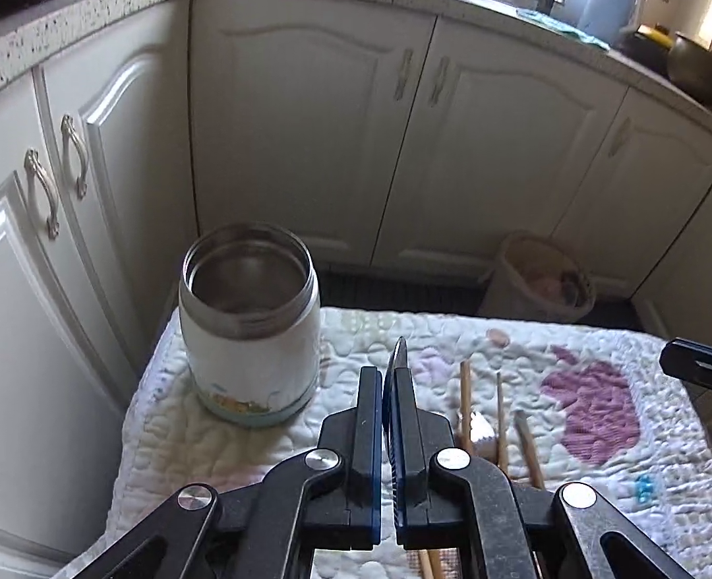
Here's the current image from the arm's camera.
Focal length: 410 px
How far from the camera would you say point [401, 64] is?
Close to 68.5 cm.

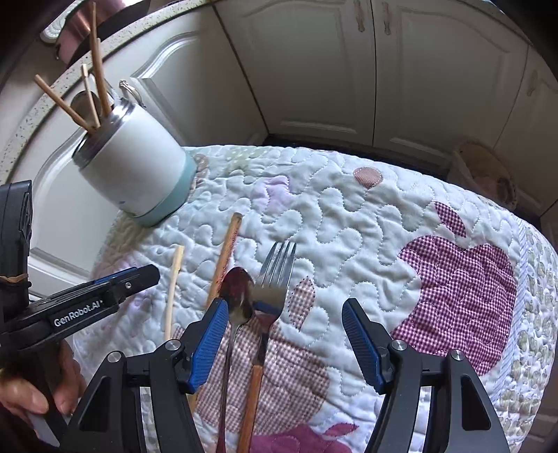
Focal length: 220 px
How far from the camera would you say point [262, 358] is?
Close to 13.8 cm.

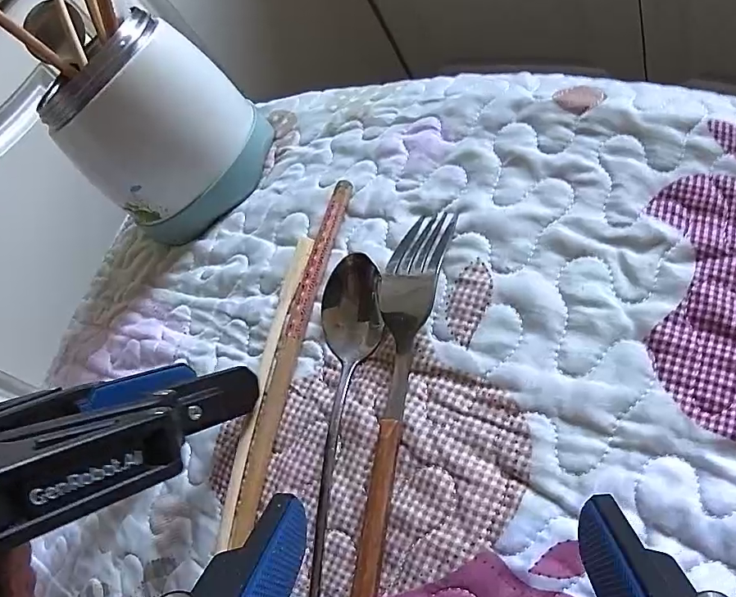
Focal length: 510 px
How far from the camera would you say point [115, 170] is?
Close to 25.2 cm.

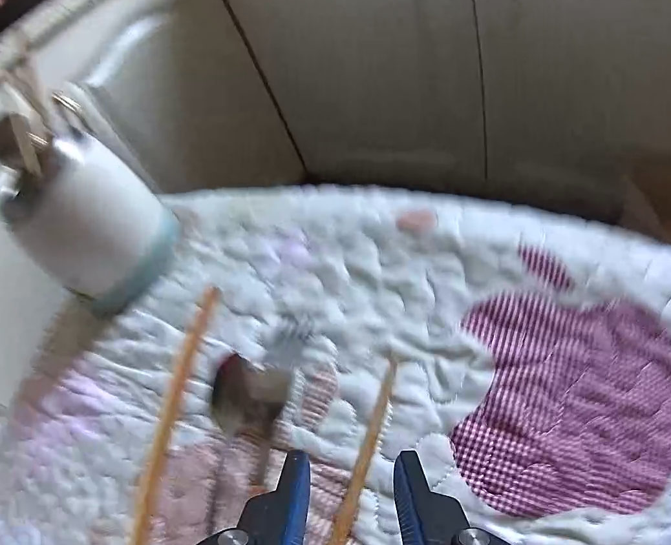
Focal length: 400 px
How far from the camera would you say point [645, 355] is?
Close to 15.3 cm.

